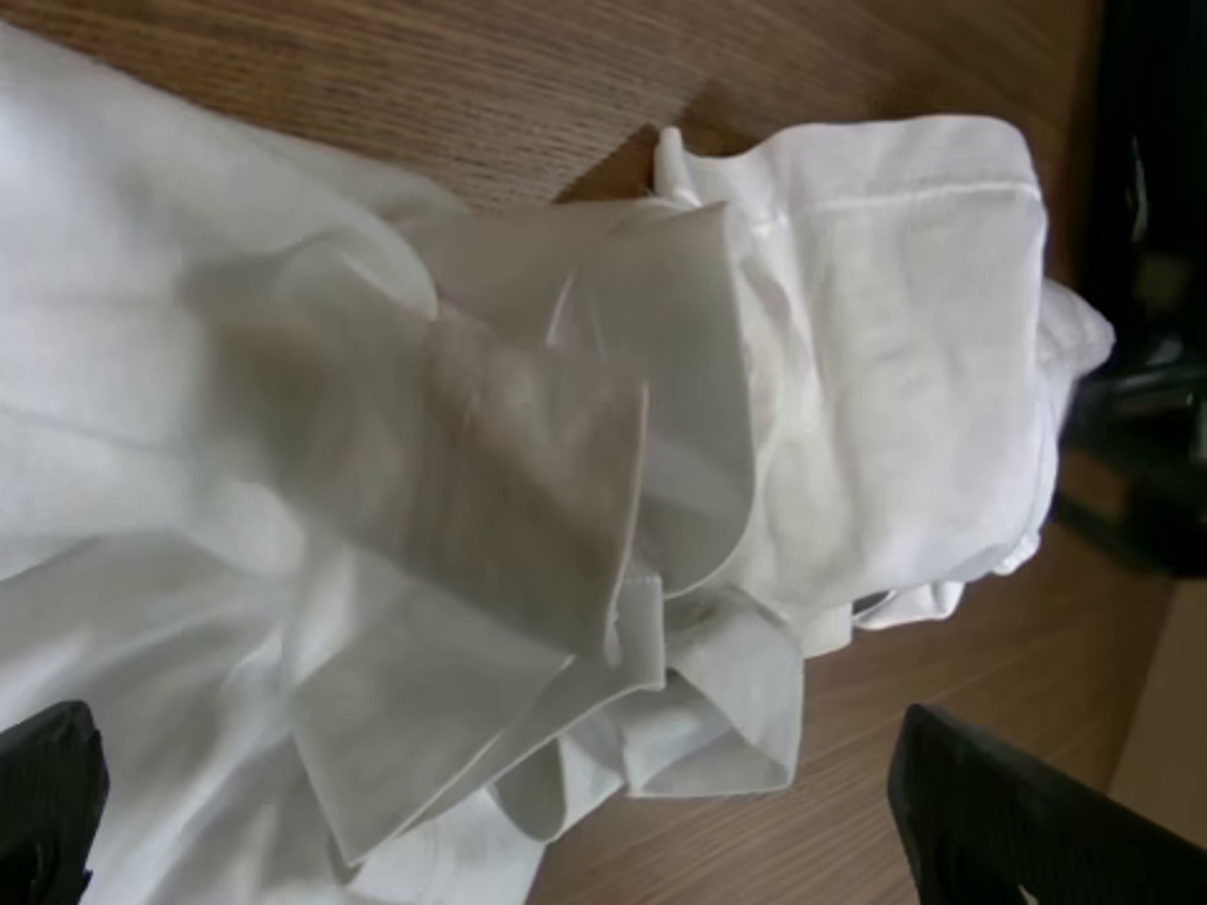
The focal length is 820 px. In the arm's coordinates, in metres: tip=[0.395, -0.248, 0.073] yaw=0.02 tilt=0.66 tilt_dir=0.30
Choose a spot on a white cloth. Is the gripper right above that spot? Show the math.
White cloth: at (214, 441)
Going straight down, the gripper lands at: (266, 546)
Gap right in the image: about -0.007 m
Gap up in the image: about 0.021 m
Image right, in the arm's axes = (cos(yaw), sin(yaw)) = (cos(0.02), sin(0.02)) = (1.000, 0.020)
Image up, in the arm's axes = (-sin(yaw), cos(yaw)) = (-0.020, 1.000)
Move = gap right * image right + gap up * image up = -0.007 * (1.000, 0.020) + 0.021 * (-0.020, 1.000) = (-0.007, 0.021) m
Target = tip + move = (0.395, -0.248) + (-0.007, 0.021) = (0.388, -0.227) m
Distance to move = sqrt((-0.007)^2 + 0.021^2) = 0.022 m
Lined up (within 0.02 m)? 0.022 >= 0.02, so no
